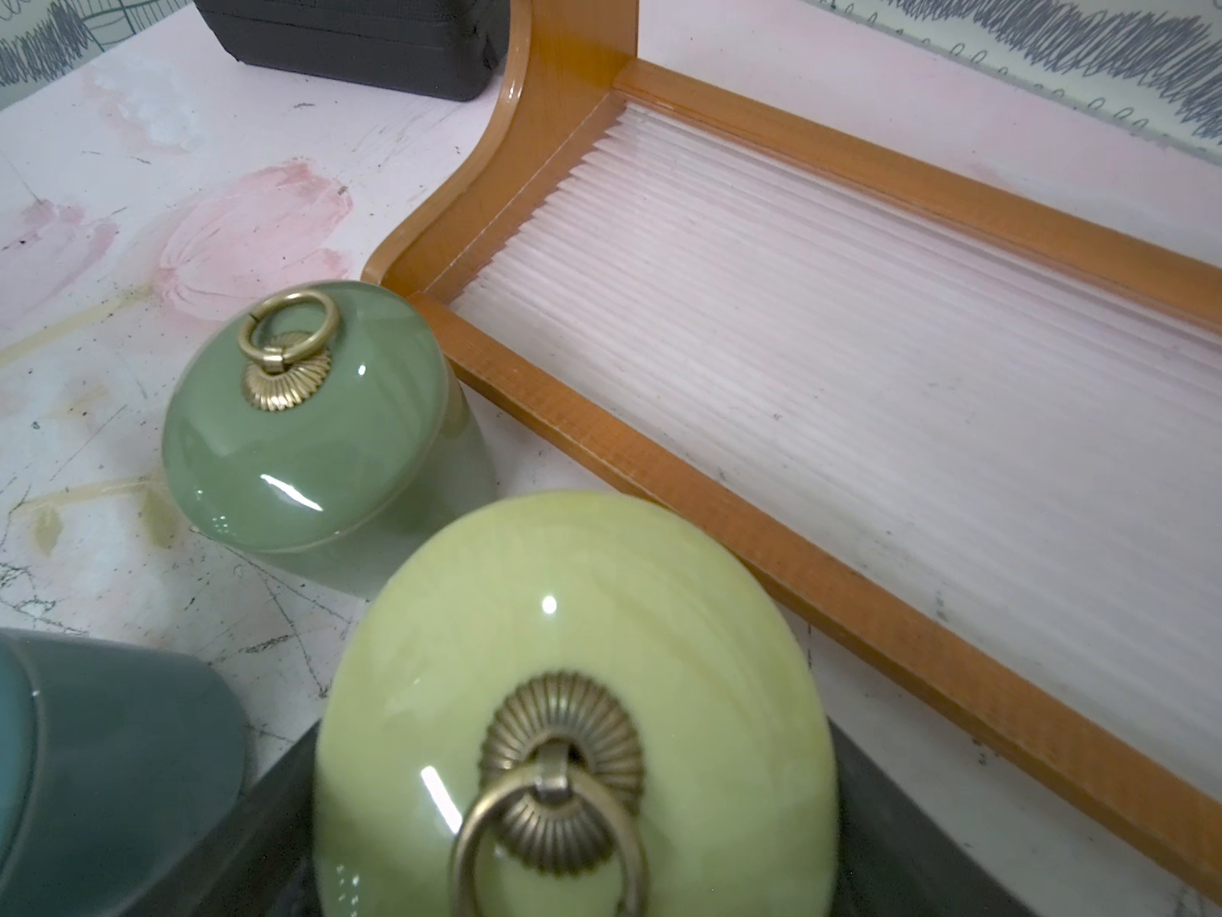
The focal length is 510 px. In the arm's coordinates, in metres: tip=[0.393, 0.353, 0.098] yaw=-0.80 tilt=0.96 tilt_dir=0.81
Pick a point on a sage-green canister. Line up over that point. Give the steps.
Sage-green canister: pixel (321, 441)
Spot straight below the gripper: (563, 741)
Offset right in the image ≈ -0.057 m
Offset up in the image ≈ 0.056 m
Image right, in the arm's axes = (cos(yaw), sin(yaw)) = (cos(-0.80), sin(-0.80)) = (0.697, -0.717)
Image up, in the arm's axes = (-sin(yaw), cos(yaw)) = (0.717, 0.697)
Move = offset right · image right + offset up · image up = -0.057 · (0.697, -0.717) + 0.056 · (0.717, 0.697) = (0.000, 0.080) m
Target = tip + move = (0.393, 0.353) + (0.000, 0.080) = (0.393, 0.433) m
Distance to move = √(0.000² + 0.080²) = 0.080 m
Lined up before moving (within 0.02 m)? 0.080 ≥ 0.02, so no
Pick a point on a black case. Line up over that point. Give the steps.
Black case: pixel (418, 46)
Spot straight below the gripper: (563, 741)
Offset right in the image ≈ -0.084 m
Offset up in the image ≈ 0.307 m
Image right, in the arm's axes = (cos(yaw), sin(yaw)) = (cos(-0.80), sin(-0.80)) = (0.697, -0.717)
Image up, in the arm's axes = (-sin(yaw), cos(yaw)) = (0.717, 0.697)
Move = offset right · image right + offset up · image up = -0.084 · (0.697, -0.717) + 0.307 · (0.717, 0.697) = (0.162, 0.274) m
Target = tip + move = (0.393, 0.353) + (0.162, 0.274) = (0.555, 0.627) m
Distance to move = √(0.162² + 0.274²) = 0.318 m
Lined up before moving (within 0.02 m)? 0.318 ≥ 0.02, so no
